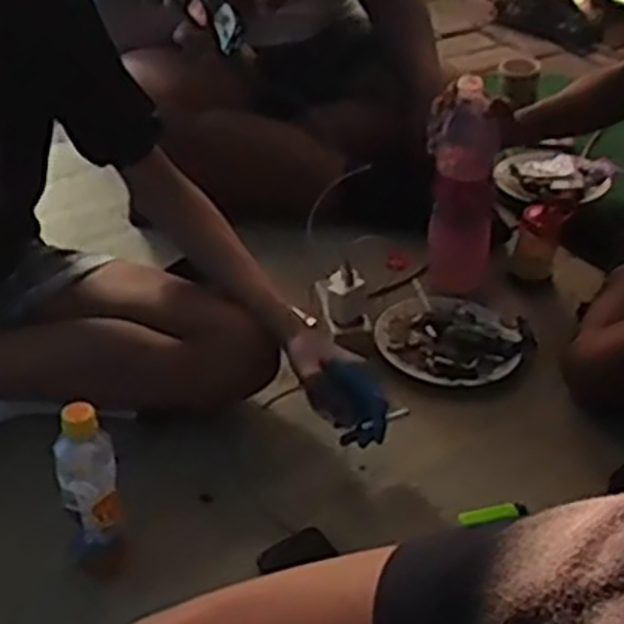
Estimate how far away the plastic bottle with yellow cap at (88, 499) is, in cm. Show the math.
Endpoints: (76, 402), (102, 578)
Physical size ≈ 17.4 cm
Size in pixels = √((102 - 76)² + (578 - 402)²) = 178 px
Focal length ≈ 910 px
Depth = focal length · physical size / size in pixels = 910 · 17.4 / 178 = 89.0 cm
